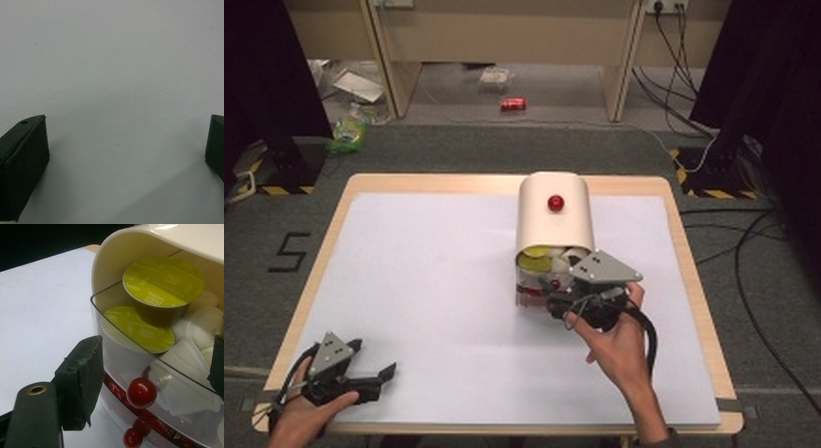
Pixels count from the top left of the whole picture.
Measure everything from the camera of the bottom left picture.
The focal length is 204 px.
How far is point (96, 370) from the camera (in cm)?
8.6
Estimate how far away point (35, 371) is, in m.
0.273
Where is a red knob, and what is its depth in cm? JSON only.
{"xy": [142, 392], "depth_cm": 9.2}
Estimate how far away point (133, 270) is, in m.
0.136
